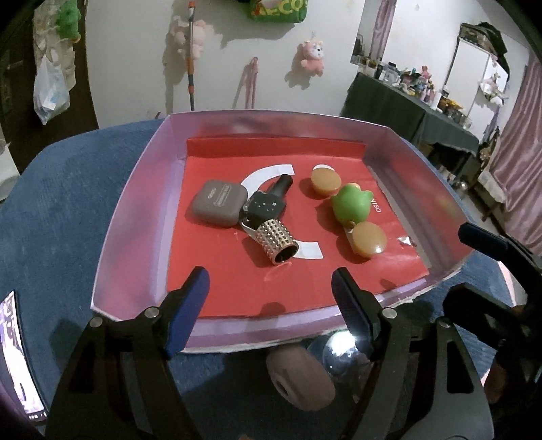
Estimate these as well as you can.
How far does the black starred nail-polish bottle @ (269, 203) lie from the point of view of this shot? Answer in mm. Use a full sentence.

The distance between the lens and the black starred nail-polish bottle @ (269, 203) is 195 mm.

Which sits further from the lens, the grey eye-shadow case @ (219, 203) or the shiny silver ball @ (340, 352)? Use a full sentence.

Comparing the shiny silver ball @ (340, 352) with the grey eye-shadow case @ (219, 203), the object at greater depth is the grey eye-shadow case.

Is the gold studded tube @ (276, 240) less than 96 mm from the camera? True or false?

false

